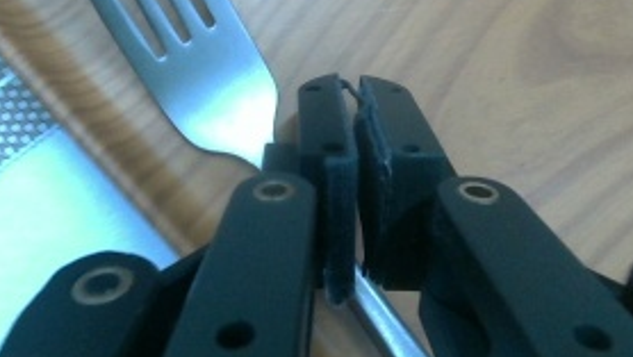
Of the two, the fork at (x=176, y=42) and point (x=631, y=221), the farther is point (x=631, y=221).
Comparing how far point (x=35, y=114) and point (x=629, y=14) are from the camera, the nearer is point (x=35, y=114).
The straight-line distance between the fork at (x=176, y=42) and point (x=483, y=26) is 7.2 cm.
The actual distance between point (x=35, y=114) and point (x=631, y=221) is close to 14.5 cm.
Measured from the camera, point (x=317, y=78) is 10.8 cm away.
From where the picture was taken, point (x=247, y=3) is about 10.5 cm away.
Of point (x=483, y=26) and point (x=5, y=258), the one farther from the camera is point (x=483, y=26).
